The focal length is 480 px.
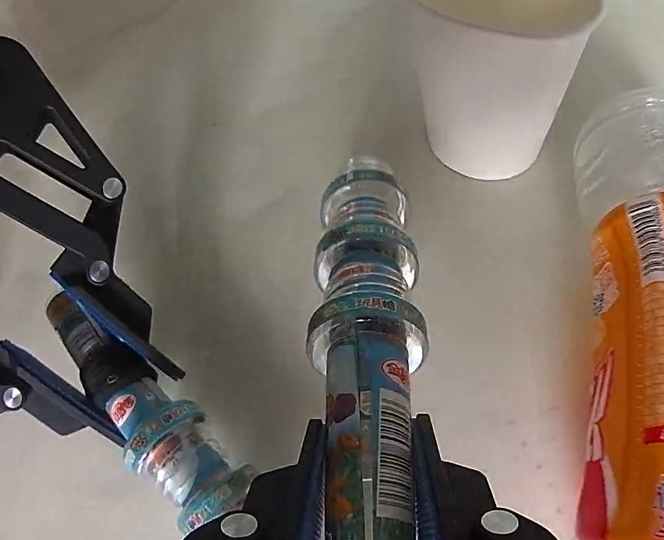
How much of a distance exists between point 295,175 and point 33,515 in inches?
7.84

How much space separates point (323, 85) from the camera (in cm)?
23.7

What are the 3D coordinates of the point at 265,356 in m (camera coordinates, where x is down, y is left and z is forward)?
(0.032, 0.025, 0.181)

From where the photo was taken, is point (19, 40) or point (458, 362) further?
point (19, 40)

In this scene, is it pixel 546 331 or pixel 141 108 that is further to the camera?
pixel 141 108

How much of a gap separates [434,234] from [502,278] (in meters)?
0.03

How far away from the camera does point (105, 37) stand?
0.31 meters

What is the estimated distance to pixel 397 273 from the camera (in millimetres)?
135

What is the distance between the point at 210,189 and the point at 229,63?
3.64 inches

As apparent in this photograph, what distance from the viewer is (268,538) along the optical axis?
74 millimetres

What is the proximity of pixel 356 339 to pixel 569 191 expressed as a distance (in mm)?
129

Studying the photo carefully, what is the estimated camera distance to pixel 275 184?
0.704ft

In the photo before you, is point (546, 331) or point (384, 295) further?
point (546, 331)

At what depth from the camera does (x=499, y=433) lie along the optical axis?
0.15m

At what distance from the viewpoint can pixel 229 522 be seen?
7.4 centimetres

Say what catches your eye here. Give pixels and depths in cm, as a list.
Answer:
- barcode label [395, 455]: 9.6 cm
- glossy white round table [207, 120]: 24.3 cm

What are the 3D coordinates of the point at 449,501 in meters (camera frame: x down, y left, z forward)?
(0.042, -0.021, 0.079)

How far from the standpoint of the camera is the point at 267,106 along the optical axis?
238 millimetres
